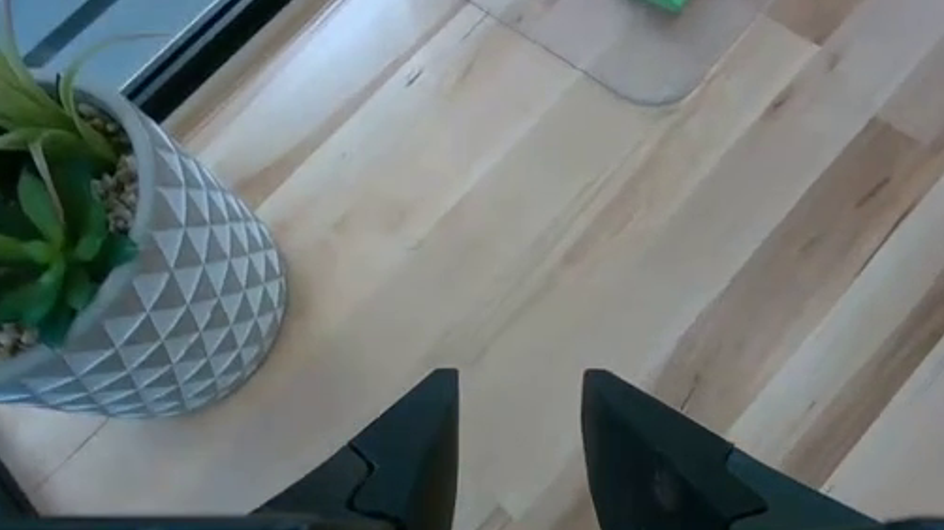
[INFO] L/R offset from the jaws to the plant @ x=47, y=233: 15.4cm to the left
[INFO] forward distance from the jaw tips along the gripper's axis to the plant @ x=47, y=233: 10.1cm
